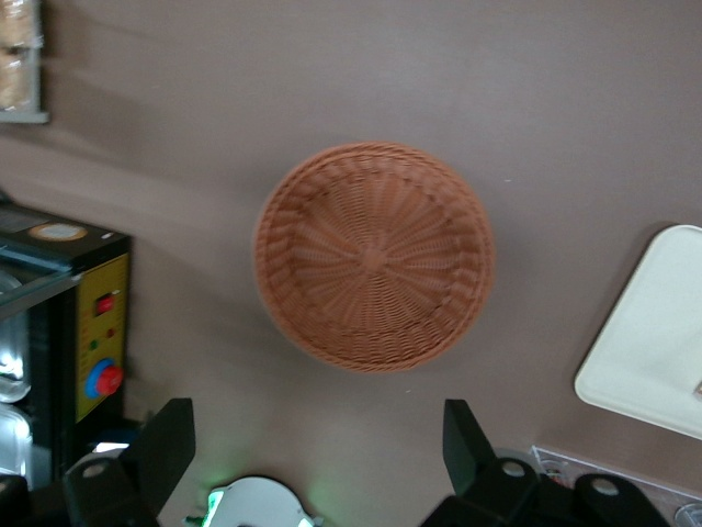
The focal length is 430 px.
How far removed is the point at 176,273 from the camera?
0.62 metres

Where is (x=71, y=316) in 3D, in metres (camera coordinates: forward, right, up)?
(0.518, -0.346, -0.058)

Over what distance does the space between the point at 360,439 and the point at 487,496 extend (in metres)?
0.62

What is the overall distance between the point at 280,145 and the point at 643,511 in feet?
1.71

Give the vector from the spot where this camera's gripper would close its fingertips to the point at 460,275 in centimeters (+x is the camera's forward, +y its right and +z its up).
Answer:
(37.9, 14.7, 4.5)

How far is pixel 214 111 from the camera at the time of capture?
0.54 m

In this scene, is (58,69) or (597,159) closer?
(597,159)

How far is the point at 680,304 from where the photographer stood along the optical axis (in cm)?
53.8

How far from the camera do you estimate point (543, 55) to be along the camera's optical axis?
472 mm

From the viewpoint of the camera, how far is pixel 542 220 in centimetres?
52.9

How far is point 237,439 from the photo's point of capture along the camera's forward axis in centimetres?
70.0

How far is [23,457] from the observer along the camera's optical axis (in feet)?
1.95

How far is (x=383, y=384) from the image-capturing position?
632 mm

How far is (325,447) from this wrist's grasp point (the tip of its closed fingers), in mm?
571

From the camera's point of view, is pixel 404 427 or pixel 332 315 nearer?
pixel 332 315

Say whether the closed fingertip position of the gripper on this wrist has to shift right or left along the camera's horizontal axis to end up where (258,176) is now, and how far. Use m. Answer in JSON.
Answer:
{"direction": "left", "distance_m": 0.113}

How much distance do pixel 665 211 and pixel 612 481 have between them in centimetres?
53.3

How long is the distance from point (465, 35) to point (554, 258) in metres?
0.29

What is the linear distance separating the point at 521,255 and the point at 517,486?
0.49 metres

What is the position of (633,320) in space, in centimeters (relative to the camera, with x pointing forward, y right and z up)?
(55.2, 36.5, -6.6)

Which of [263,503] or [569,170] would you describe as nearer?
[569,170]

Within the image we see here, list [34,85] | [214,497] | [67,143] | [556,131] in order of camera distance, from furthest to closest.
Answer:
[214,497]
[67,143]
[34,85]
[556,131]

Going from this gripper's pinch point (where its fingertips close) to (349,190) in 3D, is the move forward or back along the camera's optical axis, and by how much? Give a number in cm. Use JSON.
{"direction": "forward", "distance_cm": 37.4}

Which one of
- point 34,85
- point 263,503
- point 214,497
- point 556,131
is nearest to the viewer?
point 556,131

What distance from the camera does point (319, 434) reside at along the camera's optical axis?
0.68 metres

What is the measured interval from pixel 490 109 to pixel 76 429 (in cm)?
69.1

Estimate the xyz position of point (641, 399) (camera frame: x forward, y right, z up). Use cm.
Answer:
(58.5, 39.8, -18.0)
